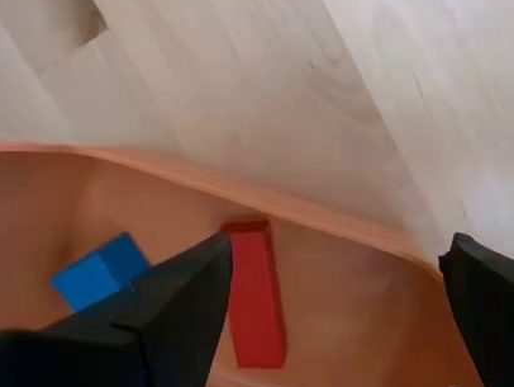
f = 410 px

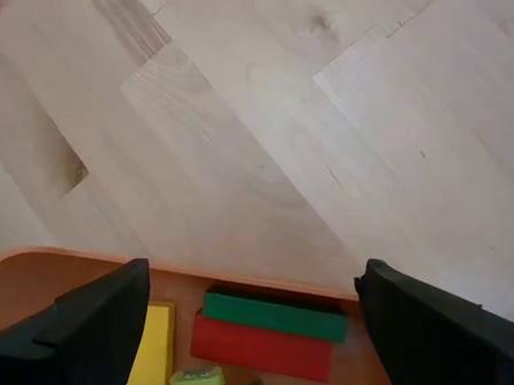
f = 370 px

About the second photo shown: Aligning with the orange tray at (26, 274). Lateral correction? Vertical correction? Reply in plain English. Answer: Approximately 10.5 cm to the left and 3.6 cm down.
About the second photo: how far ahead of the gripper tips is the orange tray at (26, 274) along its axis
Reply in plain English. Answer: It's 5.9 cm.
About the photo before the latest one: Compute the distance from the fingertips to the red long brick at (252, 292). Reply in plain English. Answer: Something like 10.8 cm.
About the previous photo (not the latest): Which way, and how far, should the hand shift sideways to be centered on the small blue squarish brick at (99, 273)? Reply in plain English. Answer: Looks like 10.6 cm to the left.
